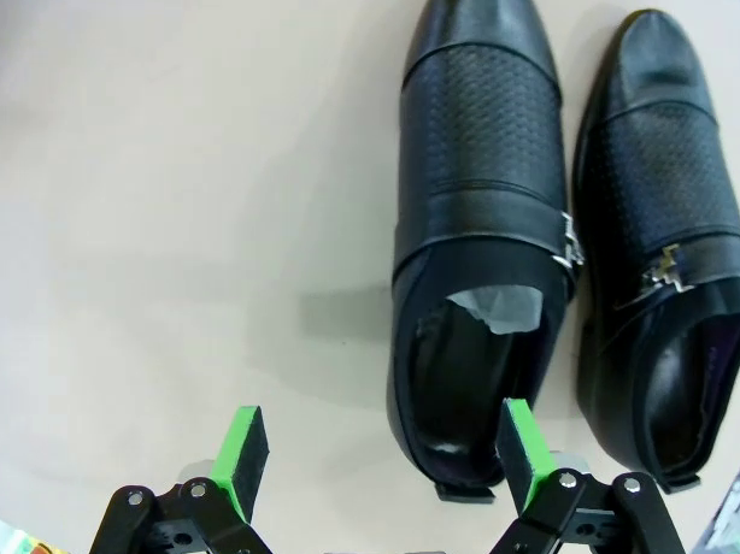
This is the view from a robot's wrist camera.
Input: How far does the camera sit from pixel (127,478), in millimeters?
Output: About 295 mm.
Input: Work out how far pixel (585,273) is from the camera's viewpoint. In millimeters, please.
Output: About 247 mm.
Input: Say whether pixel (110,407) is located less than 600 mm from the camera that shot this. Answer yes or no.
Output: Yes.
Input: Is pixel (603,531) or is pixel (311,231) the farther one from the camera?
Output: Pixel (311,231).
